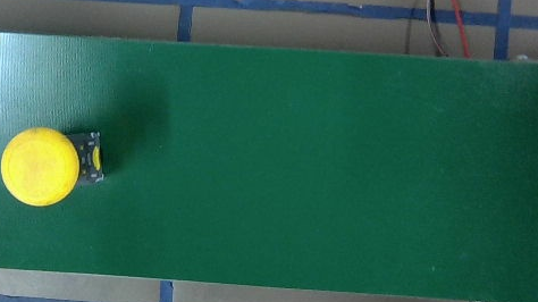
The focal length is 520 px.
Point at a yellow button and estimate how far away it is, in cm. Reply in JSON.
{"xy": [40, 162], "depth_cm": 28.5}
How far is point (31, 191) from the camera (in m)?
0.29
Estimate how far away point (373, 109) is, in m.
0.32
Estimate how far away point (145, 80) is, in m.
0.33
